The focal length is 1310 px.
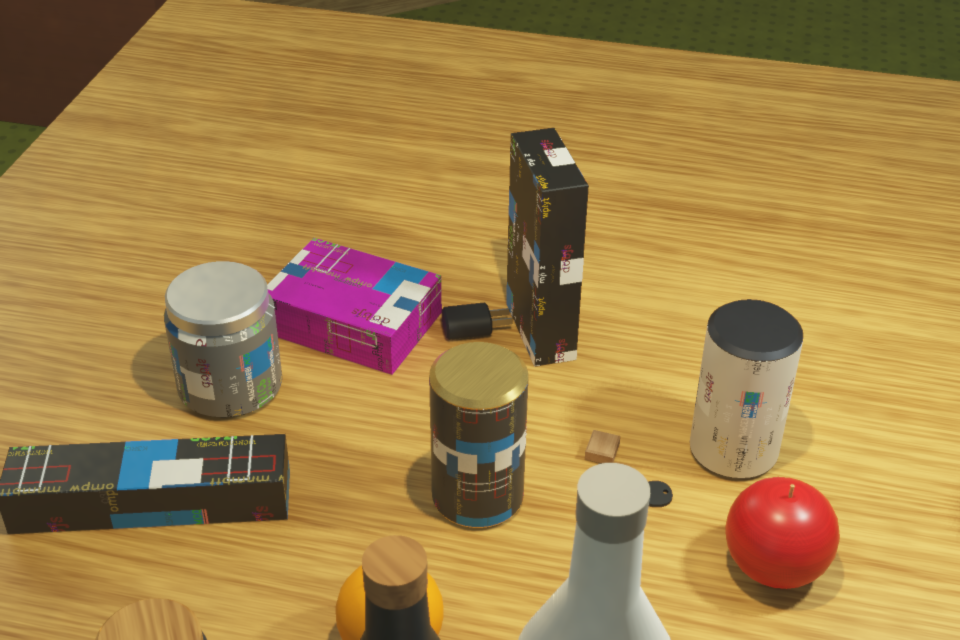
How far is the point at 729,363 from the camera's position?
89.6cm

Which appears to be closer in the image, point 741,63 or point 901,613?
point 901,613

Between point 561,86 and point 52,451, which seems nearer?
point 52,451

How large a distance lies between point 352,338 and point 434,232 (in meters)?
0.194

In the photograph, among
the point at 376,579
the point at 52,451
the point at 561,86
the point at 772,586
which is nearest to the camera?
the point at 376,579

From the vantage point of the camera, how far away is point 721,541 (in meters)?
0.916

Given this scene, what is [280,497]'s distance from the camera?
913 mm

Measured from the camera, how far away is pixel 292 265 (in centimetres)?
109.2

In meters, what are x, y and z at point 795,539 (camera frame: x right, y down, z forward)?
(0.202, 0.141, 0.841)

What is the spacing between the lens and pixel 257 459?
0.919 metres

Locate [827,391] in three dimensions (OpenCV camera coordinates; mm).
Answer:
(275, 56, 1037)

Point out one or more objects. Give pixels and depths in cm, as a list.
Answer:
- can (745, 387): 90.2 cm

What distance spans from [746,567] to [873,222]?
1.562ft

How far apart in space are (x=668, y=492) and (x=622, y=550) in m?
0.410

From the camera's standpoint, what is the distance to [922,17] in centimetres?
324.5

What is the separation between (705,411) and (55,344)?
52.9 cm

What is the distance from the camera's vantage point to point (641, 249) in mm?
1183

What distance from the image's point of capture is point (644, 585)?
885 millimetres
